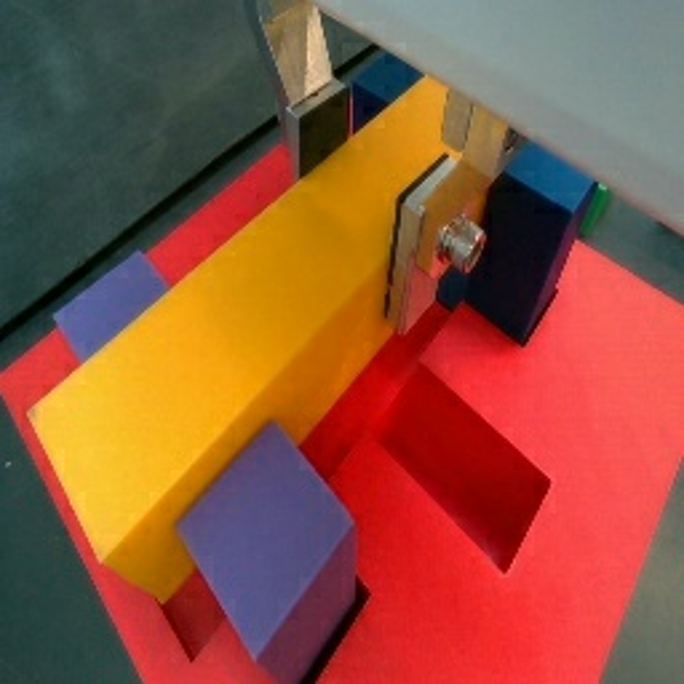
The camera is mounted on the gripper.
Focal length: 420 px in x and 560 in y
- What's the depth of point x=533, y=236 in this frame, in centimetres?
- Roughly 15.2 centimetres from the viewpoint.
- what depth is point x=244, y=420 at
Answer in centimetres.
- 10.0 centimetres.
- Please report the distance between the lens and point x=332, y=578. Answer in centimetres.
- Somewhere near 10.4 centimetres.
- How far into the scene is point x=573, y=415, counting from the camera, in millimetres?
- 166 millimetres.
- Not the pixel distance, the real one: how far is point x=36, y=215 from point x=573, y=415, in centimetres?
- My estimate is 32.0 centimetres.
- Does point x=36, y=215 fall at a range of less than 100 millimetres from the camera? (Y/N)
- N
